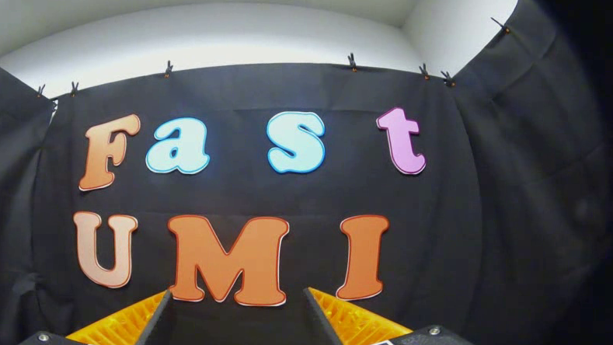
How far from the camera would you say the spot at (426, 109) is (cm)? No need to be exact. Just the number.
88
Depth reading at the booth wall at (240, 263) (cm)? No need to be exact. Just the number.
64
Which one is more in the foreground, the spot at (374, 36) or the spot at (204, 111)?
spot at (204, 111)
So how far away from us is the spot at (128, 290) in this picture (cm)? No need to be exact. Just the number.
58
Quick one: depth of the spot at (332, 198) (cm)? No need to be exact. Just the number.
73
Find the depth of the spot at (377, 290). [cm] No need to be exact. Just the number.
67
